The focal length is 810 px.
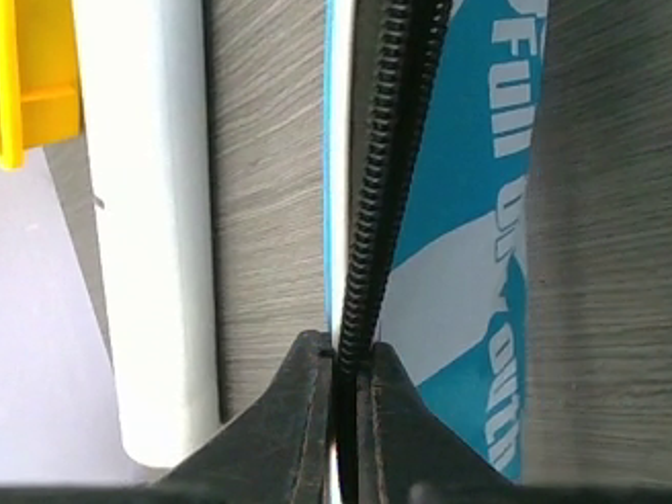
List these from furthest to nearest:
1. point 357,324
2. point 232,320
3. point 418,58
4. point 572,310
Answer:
point 232,320
point 572,310
point 357,324
point 418,58

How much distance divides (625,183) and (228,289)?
0.292 m

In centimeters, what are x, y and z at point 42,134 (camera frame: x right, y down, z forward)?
(-21.3, -8.6, 58.9)

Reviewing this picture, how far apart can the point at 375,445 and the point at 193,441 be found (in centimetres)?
45.4

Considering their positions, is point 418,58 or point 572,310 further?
point 572,310

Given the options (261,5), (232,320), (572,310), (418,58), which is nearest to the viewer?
(418,58)

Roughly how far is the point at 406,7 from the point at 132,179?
0.346 m

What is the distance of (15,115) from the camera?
55.9 centimetres

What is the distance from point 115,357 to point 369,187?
1.371ft

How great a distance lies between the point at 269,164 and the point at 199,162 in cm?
5.1

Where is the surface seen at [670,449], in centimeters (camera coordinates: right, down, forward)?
(11.4, 6.7, 26.7)

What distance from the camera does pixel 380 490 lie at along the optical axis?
85 millimetres

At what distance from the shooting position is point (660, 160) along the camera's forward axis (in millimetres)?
242

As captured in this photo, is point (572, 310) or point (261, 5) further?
point (261, 5)

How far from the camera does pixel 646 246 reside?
10.03 inches

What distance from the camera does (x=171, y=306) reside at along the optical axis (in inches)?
18.73

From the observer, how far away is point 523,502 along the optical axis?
0.035 meters

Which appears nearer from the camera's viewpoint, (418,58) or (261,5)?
(418,58)

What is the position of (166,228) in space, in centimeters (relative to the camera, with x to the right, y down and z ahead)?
(-9.3, -1.3, 44.9)

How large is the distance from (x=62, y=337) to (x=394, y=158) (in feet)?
2.351

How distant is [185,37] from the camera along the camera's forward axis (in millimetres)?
412

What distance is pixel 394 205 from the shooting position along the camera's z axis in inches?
4.73

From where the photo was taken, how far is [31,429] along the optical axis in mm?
749
